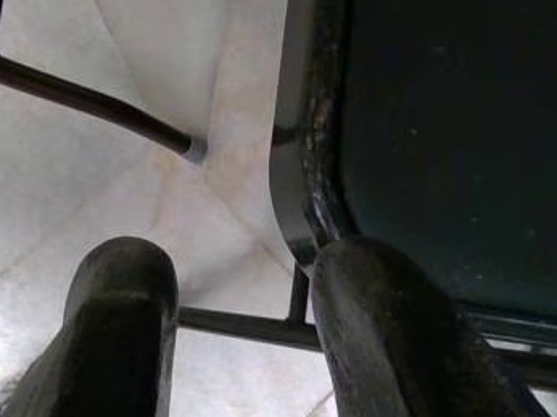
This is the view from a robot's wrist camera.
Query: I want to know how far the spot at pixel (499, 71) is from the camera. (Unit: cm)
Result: 27.7 centimeters.
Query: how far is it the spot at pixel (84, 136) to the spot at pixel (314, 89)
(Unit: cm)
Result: 39.9 centimeters.
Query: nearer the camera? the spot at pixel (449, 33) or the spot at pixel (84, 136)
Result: The spot at pixel (449, 33).
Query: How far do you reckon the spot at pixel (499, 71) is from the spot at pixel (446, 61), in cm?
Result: 2.3 centimeters.
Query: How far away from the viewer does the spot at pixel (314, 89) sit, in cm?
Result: 26.4 centimeters.
